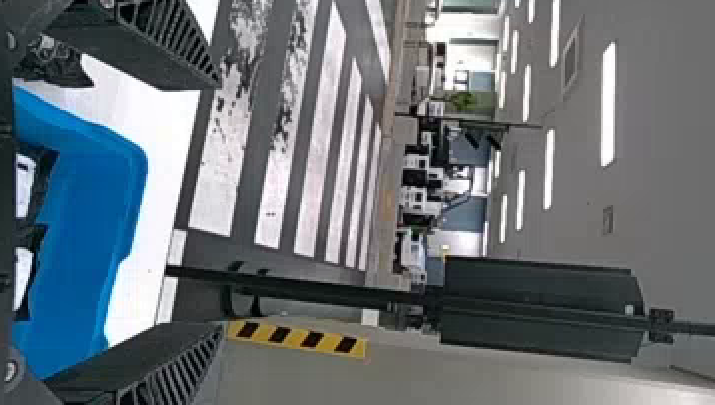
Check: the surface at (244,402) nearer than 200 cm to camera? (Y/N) N
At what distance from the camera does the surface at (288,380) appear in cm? 235
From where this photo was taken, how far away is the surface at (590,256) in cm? 450
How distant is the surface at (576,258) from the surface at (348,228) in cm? 273
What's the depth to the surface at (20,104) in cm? 35
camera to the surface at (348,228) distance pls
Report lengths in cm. 526
